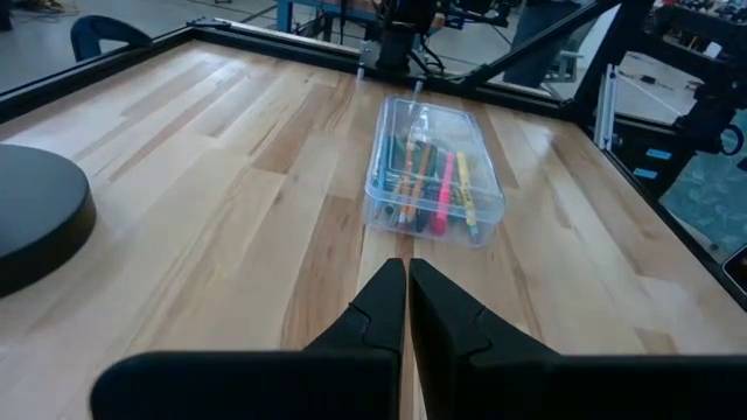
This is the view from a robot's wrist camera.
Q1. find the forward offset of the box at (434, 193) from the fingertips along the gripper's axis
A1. ~21.1 cm

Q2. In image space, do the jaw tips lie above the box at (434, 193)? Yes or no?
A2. no

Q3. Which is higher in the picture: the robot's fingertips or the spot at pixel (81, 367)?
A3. the robot's fingertips

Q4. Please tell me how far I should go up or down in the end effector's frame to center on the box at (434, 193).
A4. 3.8 cm down

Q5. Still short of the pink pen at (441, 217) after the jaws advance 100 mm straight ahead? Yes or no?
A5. yes

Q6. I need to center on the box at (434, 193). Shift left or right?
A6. right

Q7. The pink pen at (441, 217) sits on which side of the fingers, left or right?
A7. right

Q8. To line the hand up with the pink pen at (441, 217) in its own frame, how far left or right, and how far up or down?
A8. 4.6 cm to the right, then 6.0 cm down

